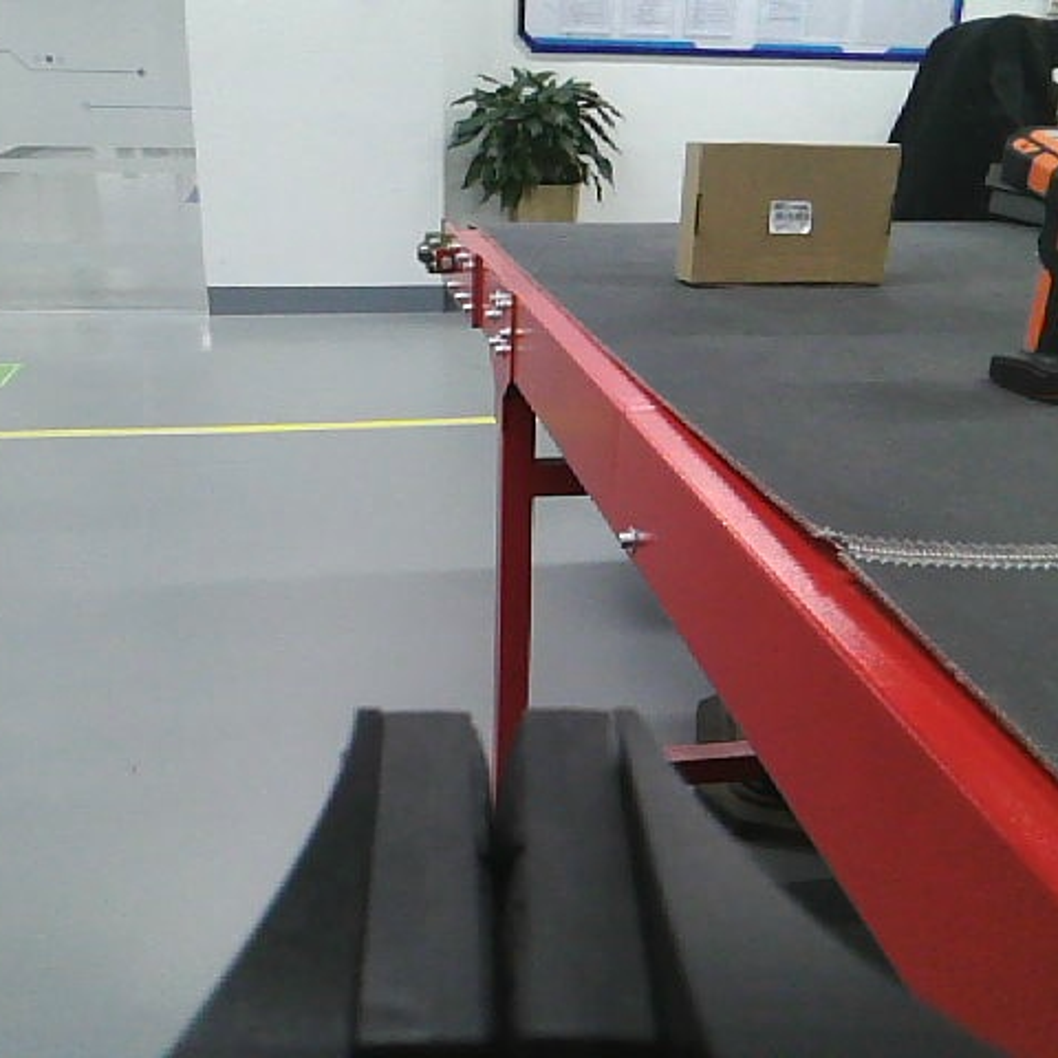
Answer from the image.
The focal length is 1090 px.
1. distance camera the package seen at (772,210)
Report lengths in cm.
The depth is 118.6 centimetres.
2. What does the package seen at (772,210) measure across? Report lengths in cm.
It's about 14.4 centimetres across.
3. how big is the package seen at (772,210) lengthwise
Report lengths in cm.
Roughly 22.1 centimetres at its longest.
